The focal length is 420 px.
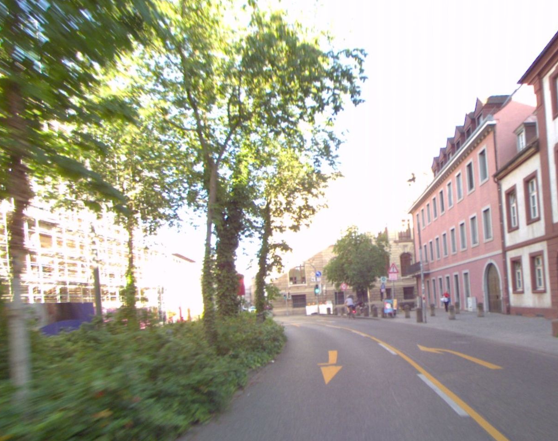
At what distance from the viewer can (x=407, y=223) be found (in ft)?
189

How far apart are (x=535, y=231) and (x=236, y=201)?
13760 mm

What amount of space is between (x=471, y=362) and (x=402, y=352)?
267 cm

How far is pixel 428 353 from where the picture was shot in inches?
424

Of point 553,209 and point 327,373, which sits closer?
point 327,373

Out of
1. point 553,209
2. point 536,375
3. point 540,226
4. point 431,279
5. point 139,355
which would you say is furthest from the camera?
point 431,279

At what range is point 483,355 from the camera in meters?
9.94

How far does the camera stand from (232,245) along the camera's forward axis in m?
14.4

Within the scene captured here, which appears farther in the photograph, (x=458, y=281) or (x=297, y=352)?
(x=458, y=281)

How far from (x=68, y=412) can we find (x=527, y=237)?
2055 centimetres

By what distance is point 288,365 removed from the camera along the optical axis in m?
10.3

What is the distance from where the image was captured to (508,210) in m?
21.2

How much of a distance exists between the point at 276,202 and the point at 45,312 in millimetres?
9307

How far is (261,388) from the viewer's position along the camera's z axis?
25.7 ft

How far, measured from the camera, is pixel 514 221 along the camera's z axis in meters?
21.0

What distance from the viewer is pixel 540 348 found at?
1011cm

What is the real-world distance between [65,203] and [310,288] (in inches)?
1689

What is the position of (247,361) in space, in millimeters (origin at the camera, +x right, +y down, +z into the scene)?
(-644, 3124, 9190)

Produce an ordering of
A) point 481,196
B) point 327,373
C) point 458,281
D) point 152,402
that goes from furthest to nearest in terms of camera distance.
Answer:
point 458,281
point 481,196
point 327,373
point 152,402

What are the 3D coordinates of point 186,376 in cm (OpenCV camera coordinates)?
(-131, 230, 621)

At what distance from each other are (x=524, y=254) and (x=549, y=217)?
3.28 metres

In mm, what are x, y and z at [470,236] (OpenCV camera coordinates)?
(13437, 971, 27481)

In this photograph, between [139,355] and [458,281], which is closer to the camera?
[139,355]
